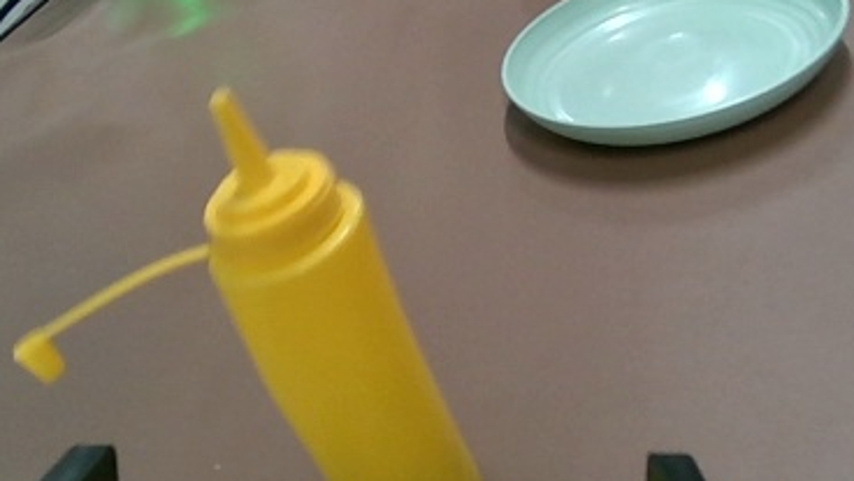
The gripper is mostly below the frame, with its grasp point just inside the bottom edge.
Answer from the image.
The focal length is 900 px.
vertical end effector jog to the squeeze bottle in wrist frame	up by 17 mm
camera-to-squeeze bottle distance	232 mm
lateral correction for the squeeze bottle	left
